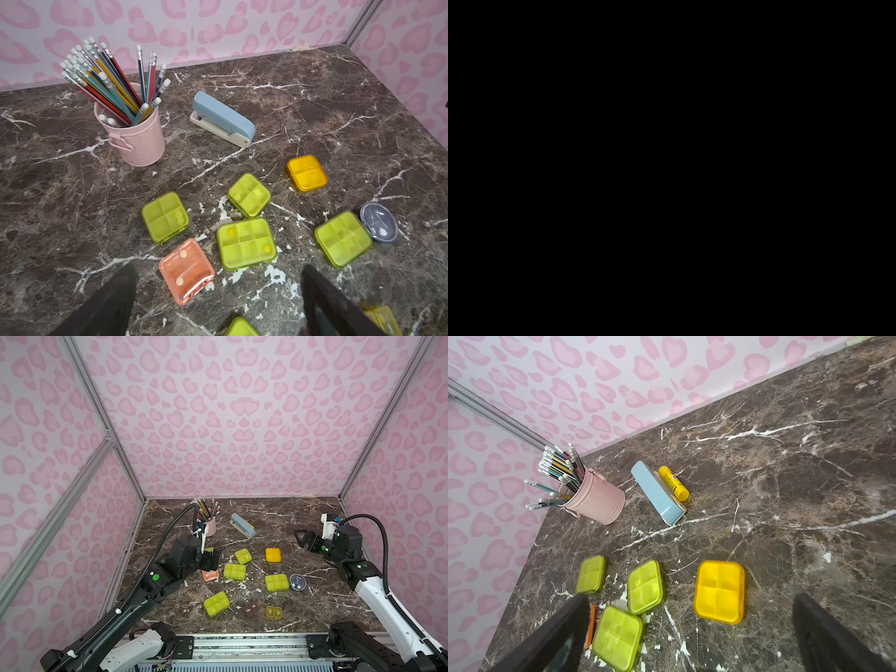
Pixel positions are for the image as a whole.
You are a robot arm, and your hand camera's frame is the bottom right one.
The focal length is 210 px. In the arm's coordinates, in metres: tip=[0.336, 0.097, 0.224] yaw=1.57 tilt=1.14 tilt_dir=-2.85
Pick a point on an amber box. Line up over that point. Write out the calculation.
Amber box: at (718, 591)
Spot straight below the gripper: (789, 625)
Gap right in the picture: about -0.078 m
Gap up in the picture: about 0.036 m
Picture right, in the arm's axes = (cos(yaw), sin(yaw)) = (cos(1.57), sin(1.57)) = (0.001, 1.000)
Picture up, in the arm's axes = (-sin(yaw), cos(yaw)) = (-1.000, 0.001)
Move = gap right * picture right + gap up * picture up = -0.078 * (0.001, 1.000) + 0.036 * (-1.000, 0.001) = (-0.036, -0.078) m
New position = tip + move = (0.336, 0.097) + (-0.036, -0.078) = (0.300, 0.019) m
Distance to move = sqrt((-0.036)^2 + (-0.078)^2) = 0.086 m
Lined up before moving (within 0.02 m)? 0.086 >= 0.02, so no
